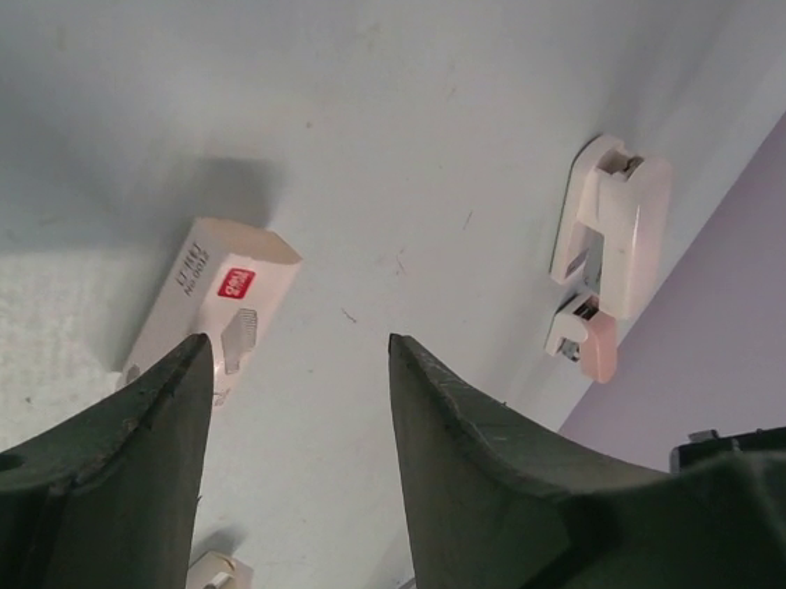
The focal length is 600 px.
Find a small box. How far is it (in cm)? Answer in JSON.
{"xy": [233, 271], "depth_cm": 14.5}
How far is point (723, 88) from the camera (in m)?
0.380
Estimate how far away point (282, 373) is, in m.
0.226
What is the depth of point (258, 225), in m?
0.170
